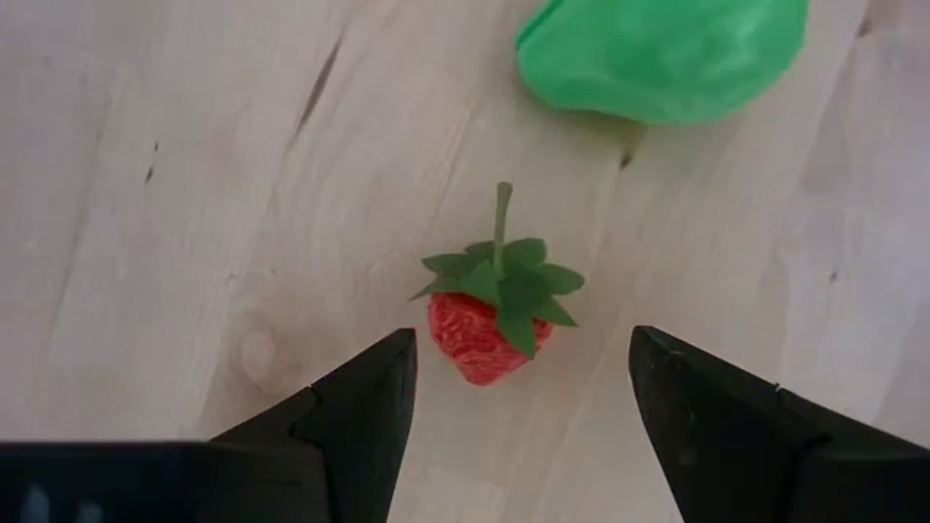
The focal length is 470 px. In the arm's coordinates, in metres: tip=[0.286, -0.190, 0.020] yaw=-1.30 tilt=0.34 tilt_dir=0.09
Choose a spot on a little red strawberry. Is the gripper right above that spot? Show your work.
Little red strawberry: at (491, 315)
Going straight down, the gripper lands at: (512, 348)
Error right in the picture ≈ -0.004 m
Error up in the picture ≈ 0.007 m
Picture right, in the arm's axes = (cos(yaw), sin(yaw)) = (cos(-1.30), sin(-1.30)) = (0.267, -0.964)
Picture up, in the arm's axes = (-sin(yaw), cos(yaw)) = (0.964, 0.267)
Move = error right · picture right + error up · picture up = -0.004 · (0.267, -0.964) + 0.007 · (0.964, 0.267) = (0.006, 0.006) m
New position = tip + move = (0.286, -0.190) + (0.006, 0.006) = (0.292, -0.184) m
Distance to move = √(0.006² + 0.006²) = 0.008 m
Lined up (within 0.02 m)? 0.008 < 0.02, so yes
